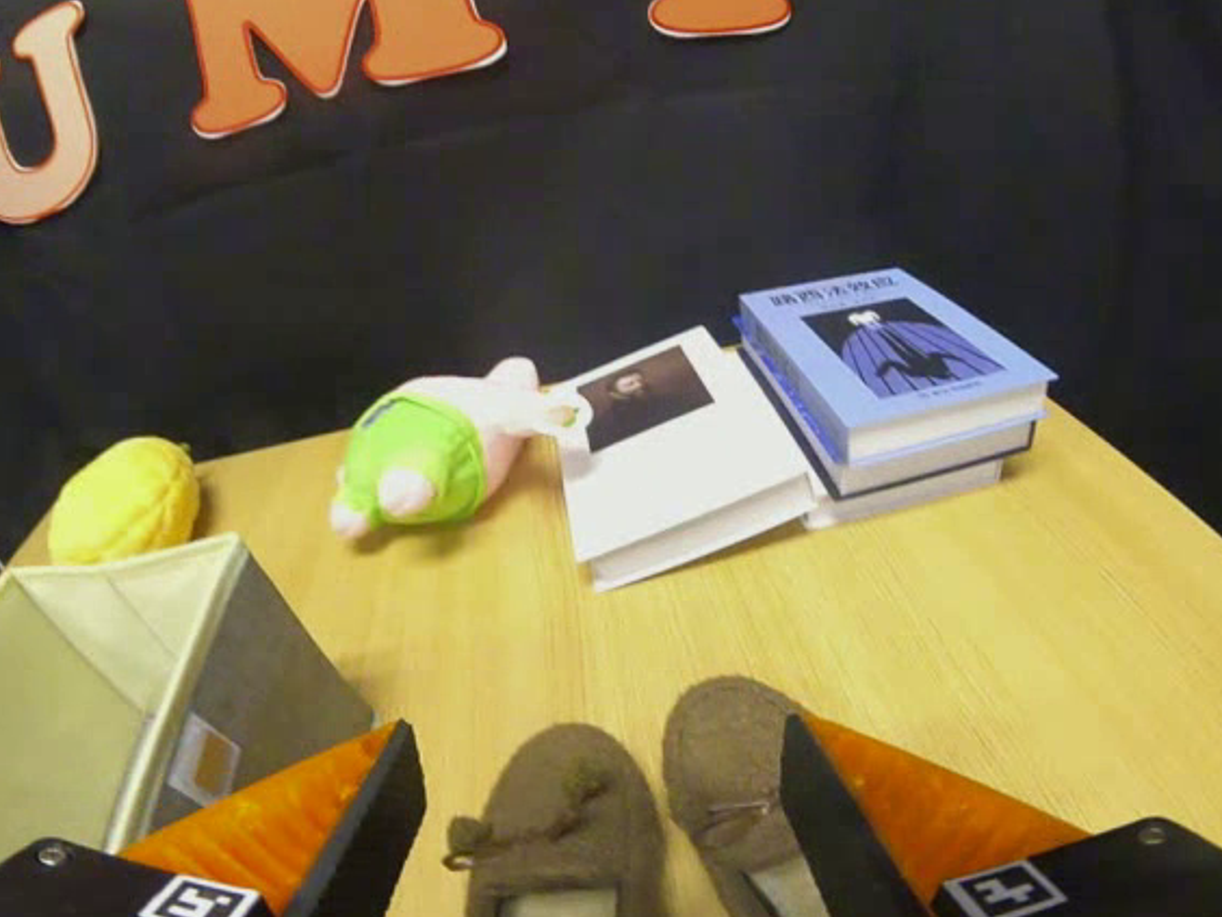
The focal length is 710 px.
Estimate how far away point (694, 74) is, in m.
0.67
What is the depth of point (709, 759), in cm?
26.7
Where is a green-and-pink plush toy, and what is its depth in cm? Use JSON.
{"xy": [438, 434], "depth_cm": 48.5}
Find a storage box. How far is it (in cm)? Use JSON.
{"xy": [131, 688], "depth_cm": 33.6}
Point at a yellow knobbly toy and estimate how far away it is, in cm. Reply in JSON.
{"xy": [131, 499], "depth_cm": 55.3}
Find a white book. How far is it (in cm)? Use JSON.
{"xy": [690, 478], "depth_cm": 45.9}
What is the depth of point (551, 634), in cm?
42.2
